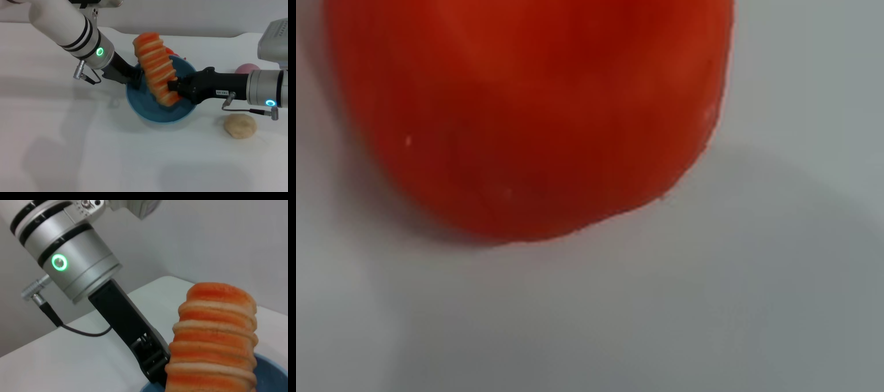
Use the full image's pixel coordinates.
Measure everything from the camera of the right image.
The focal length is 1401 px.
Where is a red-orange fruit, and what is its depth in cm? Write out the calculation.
Location: (529, 28)
Opposite edges: (324, 31), (732, 31)
Apparent size = 732 - 324 = 408 px
Actual size: about 7.7 cm
Depth = focal length * actual size / apparent size = 1401 * 7.7 / 408 = 26.4 cm
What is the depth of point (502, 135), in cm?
24.9
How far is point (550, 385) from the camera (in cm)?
28.4
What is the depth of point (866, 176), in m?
0.327
